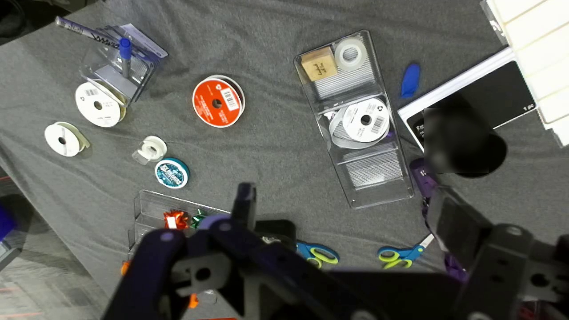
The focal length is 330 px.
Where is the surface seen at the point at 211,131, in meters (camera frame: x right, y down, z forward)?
(-0.159, -0.065, 0.709)

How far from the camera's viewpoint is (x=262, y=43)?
59.4 centimetres

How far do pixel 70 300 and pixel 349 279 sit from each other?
9.010ft

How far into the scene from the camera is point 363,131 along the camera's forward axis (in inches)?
23.98

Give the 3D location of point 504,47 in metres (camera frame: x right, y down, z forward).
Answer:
(0.359, -0.188, 0.535)

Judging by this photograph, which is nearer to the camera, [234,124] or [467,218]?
[467,218]

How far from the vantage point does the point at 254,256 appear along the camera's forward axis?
91 millimetres

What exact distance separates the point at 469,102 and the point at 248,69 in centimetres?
40.5

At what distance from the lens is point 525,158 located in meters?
0.628

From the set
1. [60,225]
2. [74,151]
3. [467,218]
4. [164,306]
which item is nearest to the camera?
[164,306]

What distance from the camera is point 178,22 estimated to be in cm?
59.9

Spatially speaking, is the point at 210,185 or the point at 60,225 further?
the point at 60,225

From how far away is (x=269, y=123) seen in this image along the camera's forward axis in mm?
677

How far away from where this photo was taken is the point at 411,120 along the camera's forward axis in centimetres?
61.2

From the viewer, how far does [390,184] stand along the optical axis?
27.48 inches

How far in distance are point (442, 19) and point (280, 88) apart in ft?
0.974

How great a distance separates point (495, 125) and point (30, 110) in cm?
98.5
